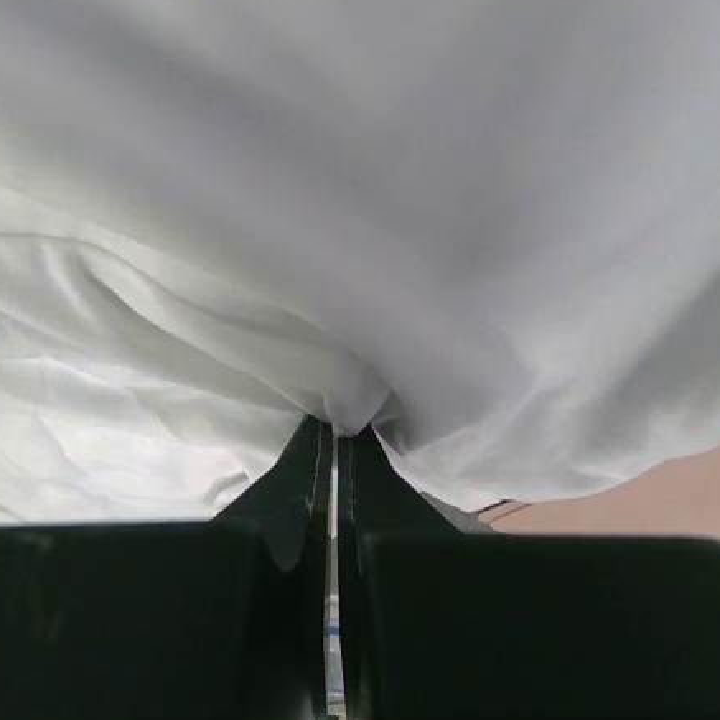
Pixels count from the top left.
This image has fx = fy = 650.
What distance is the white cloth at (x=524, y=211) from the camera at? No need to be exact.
The camera is 10 cm from the white cloth.
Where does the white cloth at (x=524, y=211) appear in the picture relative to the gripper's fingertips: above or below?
The white cloth at (x=524, y=211) appears above the gripper's fingertips in the picture.
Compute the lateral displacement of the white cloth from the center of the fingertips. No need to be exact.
Best guess: 3 cm right.
